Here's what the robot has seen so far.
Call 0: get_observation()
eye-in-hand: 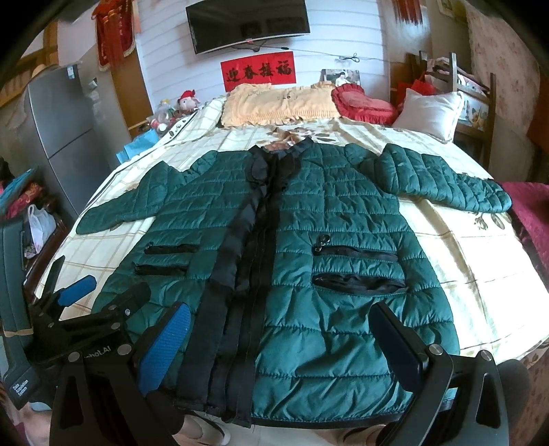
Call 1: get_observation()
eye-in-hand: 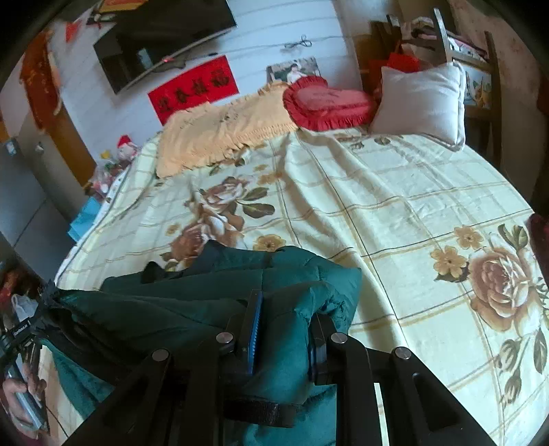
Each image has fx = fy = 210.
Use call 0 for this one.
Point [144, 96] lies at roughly 1.12 meters from the camera.
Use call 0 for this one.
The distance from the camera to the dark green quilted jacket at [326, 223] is 0.28 meters.
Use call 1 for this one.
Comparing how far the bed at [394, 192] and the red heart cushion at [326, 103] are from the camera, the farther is the red heart cushion.
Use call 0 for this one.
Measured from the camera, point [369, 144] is 0.55 meters away.
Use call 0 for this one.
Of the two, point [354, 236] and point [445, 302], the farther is point [354, 236].
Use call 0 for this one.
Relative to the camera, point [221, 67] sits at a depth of 1.02 meters.
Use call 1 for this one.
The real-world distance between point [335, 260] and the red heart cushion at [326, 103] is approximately 0.69 meters.
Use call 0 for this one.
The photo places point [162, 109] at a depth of 1.04 meters.
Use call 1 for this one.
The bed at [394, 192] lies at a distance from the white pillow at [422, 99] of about 0.43 meters.
